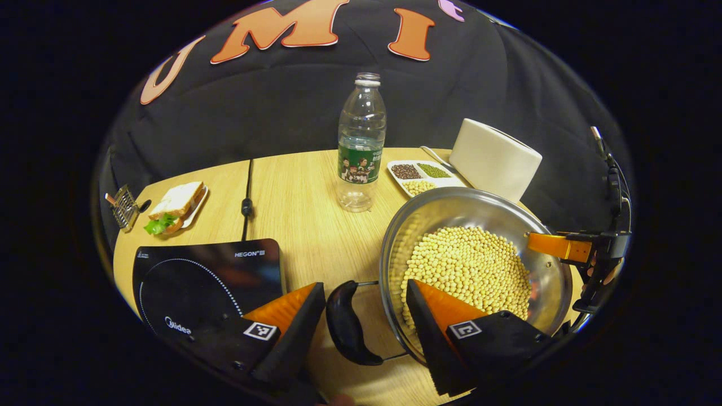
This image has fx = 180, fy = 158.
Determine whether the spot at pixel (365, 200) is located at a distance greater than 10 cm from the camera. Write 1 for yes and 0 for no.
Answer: 1
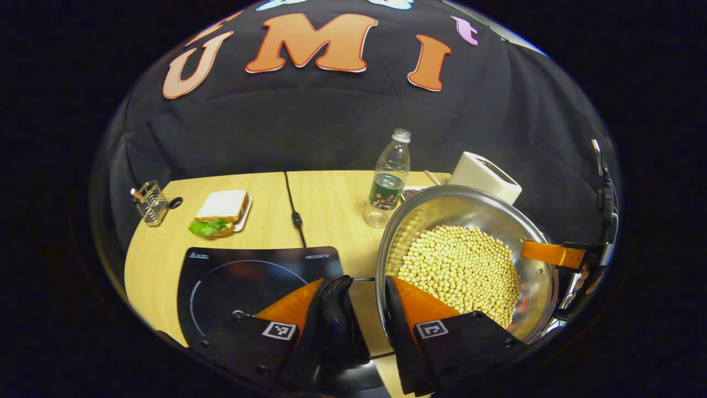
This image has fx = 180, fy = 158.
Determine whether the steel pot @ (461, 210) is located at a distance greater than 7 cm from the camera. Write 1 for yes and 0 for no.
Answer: 1
